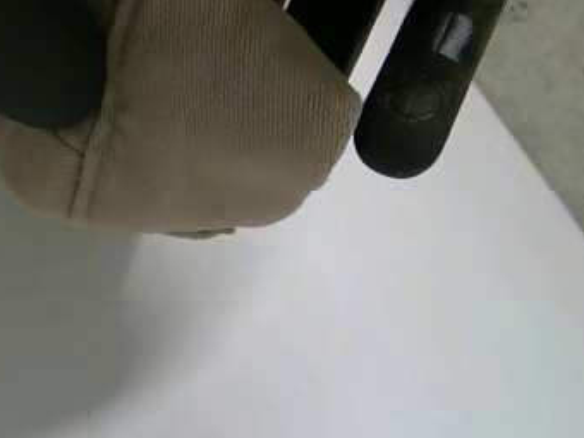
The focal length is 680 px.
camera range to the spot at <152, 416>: 21 cm.
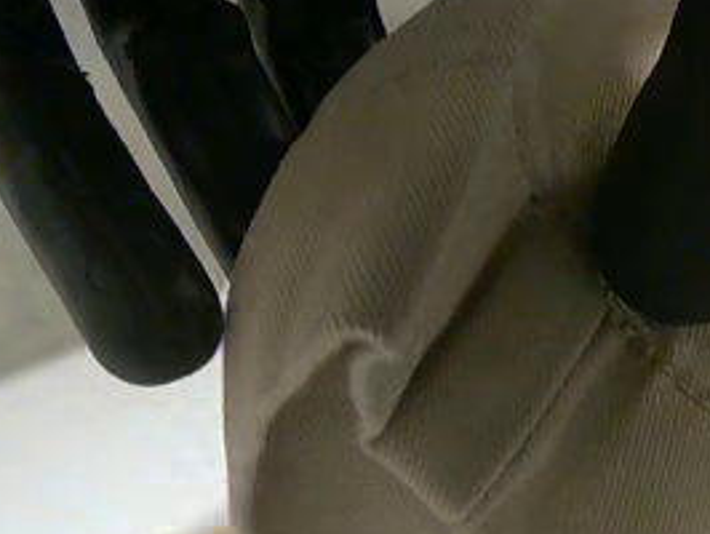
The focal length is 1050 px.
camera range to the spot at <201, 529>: 42 cm.
